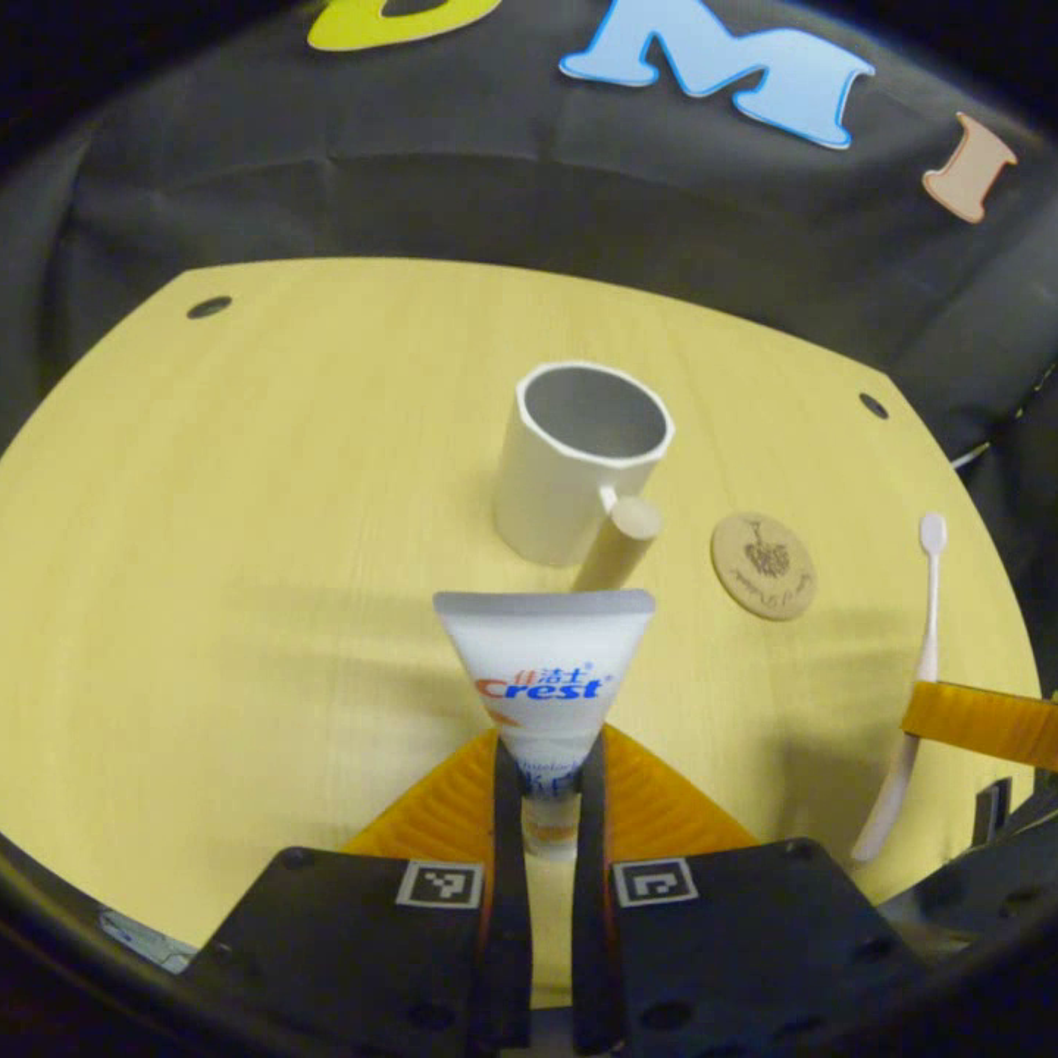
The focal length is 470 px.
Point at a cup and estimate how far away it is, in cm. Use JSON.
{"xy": [579, 459], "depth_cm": 20.8}
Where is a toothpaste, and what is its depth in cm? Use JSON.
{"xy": [545, 676], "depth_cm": 9.1}
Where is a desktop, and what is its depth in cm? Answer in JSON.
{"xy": [197, 588], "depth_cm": 22.0}
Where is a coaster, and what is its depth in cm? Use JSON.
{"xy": [764, 565], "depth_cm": 32.1}
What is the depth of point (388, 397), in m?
0.341
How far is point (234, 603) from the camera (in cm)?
22.2
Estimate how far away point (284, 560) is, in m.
0.245
